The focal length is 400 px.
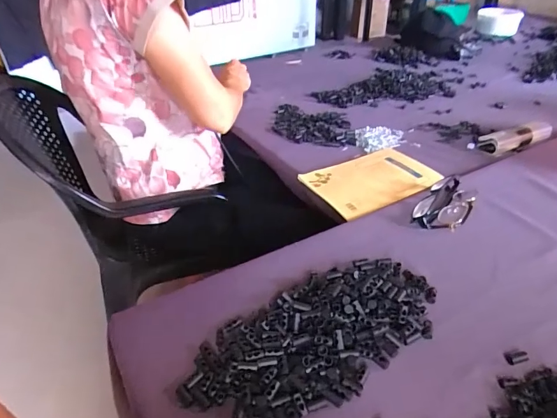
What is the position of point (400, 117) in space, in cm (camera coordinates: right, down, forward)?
(28.9, -21.6, 93.9)

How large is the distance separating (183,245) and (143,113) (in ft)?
0.939

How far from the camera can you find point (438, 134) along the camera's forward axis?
86.2 cm

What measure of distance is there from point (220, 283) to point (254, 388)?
0.142 meters

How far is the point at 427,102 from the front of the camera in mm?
1033

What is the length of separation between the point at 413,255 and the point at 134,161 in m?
0.526

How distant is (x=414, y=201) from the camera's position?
1.990 ft

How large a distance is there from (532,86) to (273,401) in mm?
1199

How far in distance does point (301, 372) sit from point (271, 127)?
0.630 metres

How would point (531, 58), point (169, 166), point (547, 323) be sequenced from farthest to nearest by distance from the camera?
point (531, 58), point (169, 166), point (547, 323)

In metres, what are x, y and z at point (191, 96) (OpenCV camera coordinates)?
(-0.147, -0.190, 0.671)

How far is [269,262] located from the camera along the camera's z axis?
490 millimetres

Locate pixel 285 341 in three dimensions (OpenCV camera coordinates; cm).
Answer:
(0.7, 12.6, 37.7)

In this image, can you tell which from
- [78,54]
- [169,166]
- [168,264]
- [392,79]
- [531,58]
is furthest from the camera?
[531,58]

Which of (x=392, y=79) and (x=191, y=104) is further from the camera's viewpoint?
(x=392, y=79)

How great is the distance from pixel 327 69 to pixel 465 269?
1073 millimetres

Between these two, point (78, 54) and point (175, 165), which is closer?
point (78, 54)

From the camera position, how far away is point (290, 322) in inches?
15.49

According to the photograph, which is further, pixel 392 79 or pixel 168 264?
pixel 392 79

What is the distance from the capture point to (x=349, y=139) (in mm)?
822

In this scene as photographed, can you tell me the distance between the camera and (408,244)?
51.7 cm

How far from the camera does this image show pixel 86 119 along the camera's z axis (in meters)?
0.739

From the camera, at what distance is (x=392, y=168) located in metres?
0.709
